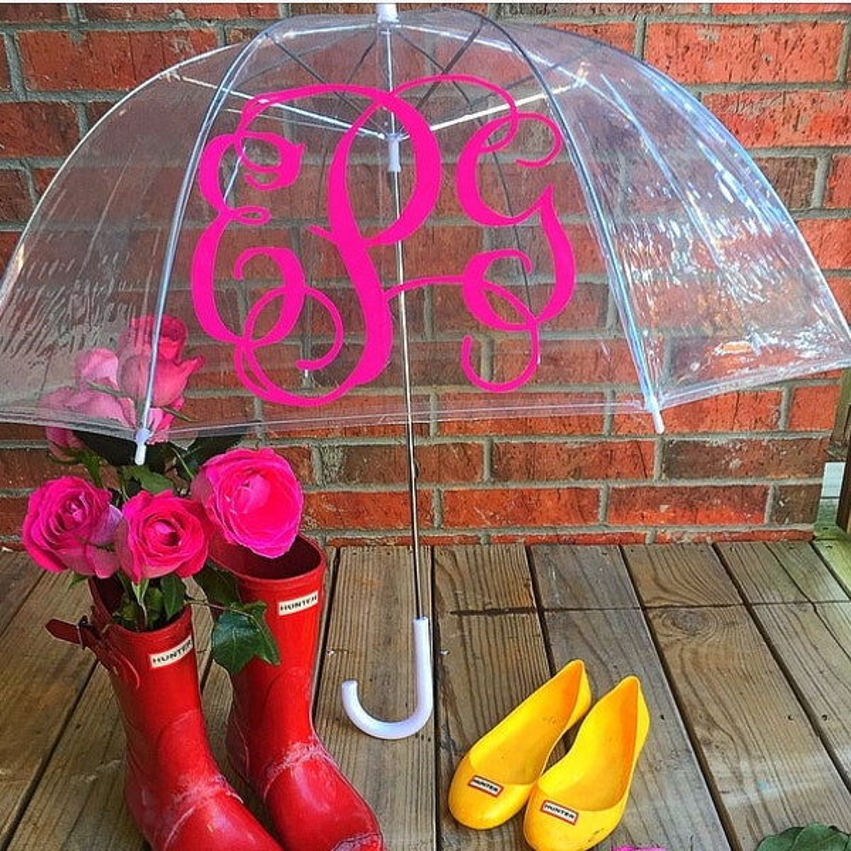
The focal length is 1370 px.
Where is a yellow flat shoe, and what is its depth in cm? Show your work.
Position in the image: (518, 751)
Edges: (460, 821), (583, 664)
Size in the image = √((583 - 460)² + (821 - 664)²) = 199 px
Physical size ≈ 18.3 cm
Depth = focal length · physical size / size in the image = 1370 · 18.3 / 199 = 126.0 cm
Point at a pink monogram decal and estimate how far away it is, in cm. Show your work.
Position in the image: (363, 243)
Edges: (193, 257), (556, 217)
Size in the image = √((556 - 193)² + (257 - 217)²) = 365 px
Physical size ≈ 28.9 cm
Depth = focal length · physical size / size in the image = 1370 · 28.9 / 365 = 108.5 cm
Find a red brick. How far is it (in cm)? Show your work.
Position in the image: (105, 57)
Edges: (23, 64), (216, 44)
Size in the image = √((216 - 23)² + (64 - 44)²) = 194 px
Physical size ≈ 19.9 cm
Depth = focal length · physical size / size in the image = 1370 · 19.9 / 194 = 140.5 cm
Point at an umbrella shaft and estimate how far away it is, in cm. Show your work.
Position in the image: (407, 413)
Edges: (395, 170), (420, 613)
Size in the image = √((420 - 395)² + (613 - 170)²) = 444 px
Physical size ≈ 39.6 cm
Depth = focal length · physical size / size in the image = 1370 · 39.6 / 444 = 122.2 cm
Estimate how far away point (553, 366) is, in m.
1.167
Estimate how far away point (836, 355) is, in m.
1.095
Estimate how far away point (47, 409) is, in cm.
106.0
